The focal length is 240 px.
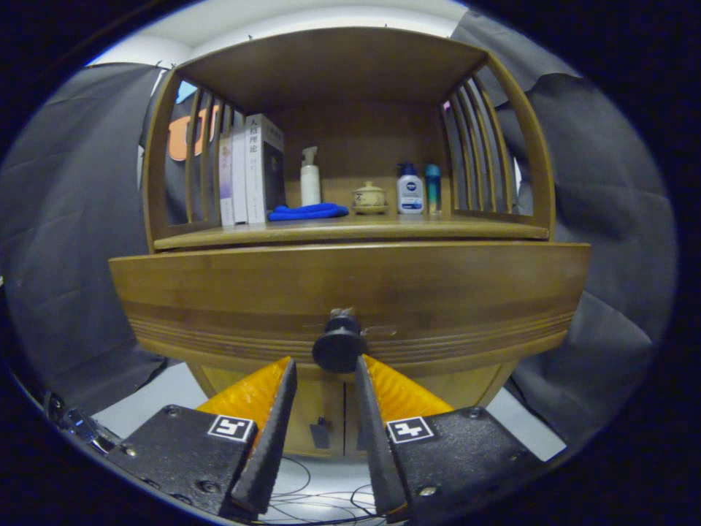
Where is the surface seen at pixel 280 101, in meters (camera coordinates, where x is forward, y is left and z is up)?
(0.453, 0.173, 0.489)

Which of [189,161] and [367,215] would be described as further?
[367,215]

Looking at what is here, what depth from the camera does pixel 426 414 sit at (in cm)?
7.6

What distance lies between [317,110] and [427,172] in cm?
35.0

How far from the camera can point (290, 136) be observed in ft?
1.72

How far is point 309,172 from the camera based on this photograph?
508mm

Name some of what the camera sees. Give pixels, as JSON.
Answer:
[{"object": "cabinet", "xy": [347, 292]}, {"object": "shelf", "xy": [347, 230]}, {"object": "drawer knob", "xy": [338, 349]}]

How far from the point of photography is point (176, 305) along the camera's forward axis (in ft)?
0.58

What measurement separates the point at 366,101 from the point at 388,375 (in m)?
0.69

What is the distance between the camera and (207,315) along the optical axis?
181 mm

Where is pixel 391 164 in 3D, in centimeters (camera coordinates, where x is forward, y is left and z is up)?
(54.2, -10.8, 28.4)

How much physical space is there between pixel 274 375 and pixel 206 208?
42.7cm

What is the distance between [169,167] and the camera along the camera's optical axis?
0.74 meters

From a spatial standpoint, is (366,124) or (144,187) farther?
(366,124)

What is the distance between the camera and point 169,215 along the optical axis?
805 mm

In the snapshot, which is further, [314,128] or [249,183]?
[314,128]

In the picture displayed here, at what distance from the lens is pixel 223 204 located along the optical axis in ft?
1.41

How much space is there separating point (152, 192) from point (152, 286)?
0.605ft
